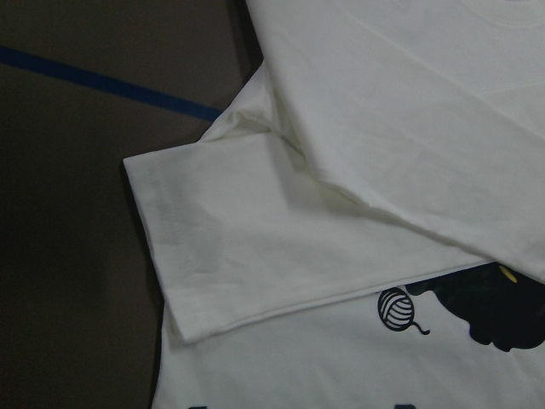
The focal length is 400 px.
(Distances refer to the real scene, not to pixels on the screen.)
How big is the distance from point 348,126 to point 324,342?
153mm

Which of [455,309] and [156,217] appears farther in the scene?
[455,309]

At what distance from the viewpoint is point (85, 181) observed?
227 mm

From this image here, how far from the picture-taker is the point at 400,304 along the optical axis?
0.286 m

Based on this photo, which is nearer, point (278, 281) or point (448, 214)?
point (278, 281)

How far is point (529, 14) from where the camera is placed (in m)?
0.380

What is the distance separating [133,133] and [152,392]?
0.151 m

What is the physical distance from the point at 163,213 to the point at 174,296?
50 millimetres

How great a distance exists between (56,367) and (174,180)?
120mm

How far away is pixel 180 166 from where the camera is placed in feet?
0.801

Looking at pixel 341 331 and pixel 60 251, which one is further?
pixel 341 331

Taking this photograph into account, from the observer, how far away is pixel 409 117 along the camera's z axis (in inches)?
12.27

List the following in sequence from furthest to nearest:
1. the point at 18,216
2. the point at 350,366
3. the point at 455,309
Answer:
the point at 455,309, the point at 350,366, the point at 18,216

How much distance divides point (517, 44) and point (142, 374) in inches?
16.35

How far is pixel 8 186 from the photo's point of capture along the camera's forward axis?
8.37 inches

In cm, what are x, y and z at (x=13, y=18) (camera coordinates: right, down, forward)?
(-14.8, -10.8, 22.4)

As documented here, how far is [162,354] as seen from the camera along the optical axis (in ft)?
0.747

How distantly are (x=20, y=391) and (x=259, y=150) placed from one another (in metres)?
0.190

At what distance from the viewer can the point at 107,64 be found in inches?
9.40

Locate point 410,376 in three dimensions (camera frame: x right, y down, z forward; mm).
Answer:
(97, 119, 277)

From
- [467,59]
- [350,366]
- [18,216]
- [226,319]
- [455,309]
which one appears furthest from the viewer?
[467,59]

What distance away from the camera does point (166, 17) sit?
25.5 centimetres

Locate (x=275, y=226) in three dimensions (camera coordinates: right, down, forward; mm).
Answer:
(2, 13, 261)
